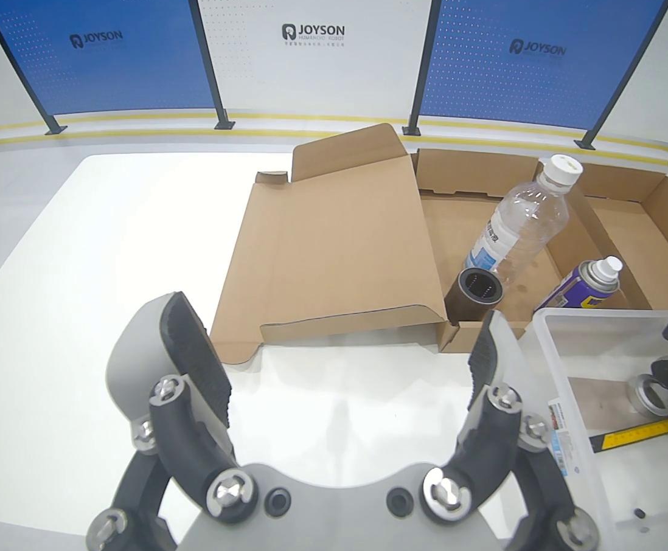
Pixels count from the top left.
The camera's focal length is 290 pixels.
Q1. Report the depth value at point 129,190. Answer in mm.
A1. About 522 mm.

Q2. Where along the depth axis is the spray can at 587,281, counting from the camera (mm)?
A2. About 286 mm.

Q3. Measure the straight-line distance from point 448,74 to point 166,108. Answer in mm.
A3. About 2152 mm.

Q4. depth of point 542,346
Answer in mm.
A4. About 241 mm.

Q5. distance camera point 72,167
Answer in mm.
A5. About 2110 mm.

